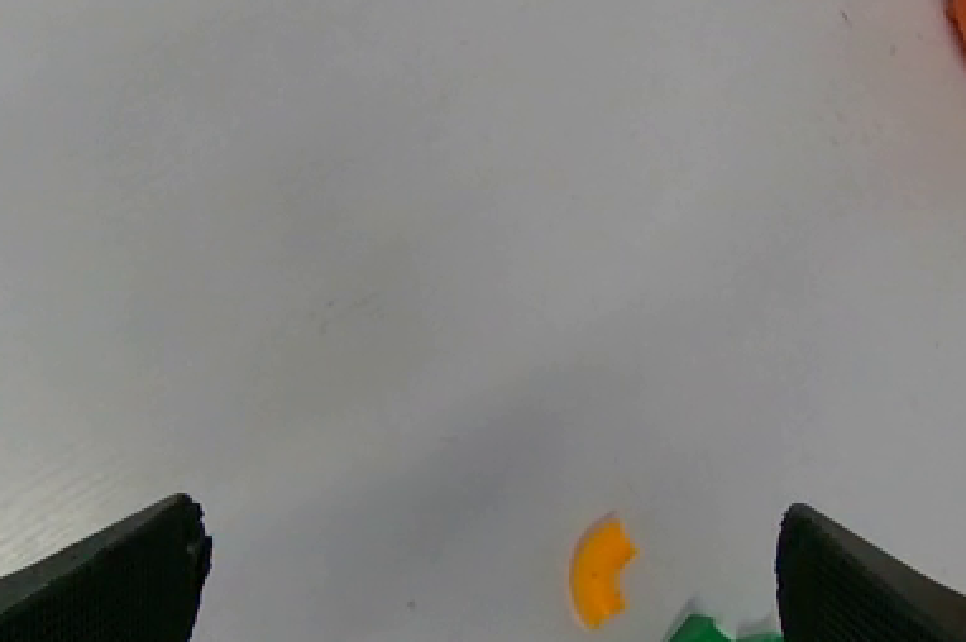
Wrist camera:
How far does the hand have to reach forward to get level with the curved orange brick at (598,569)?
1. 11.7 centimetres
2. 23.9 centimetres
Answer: 1
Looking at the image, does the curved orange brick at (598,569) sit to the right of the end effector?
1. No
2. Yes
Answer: 2
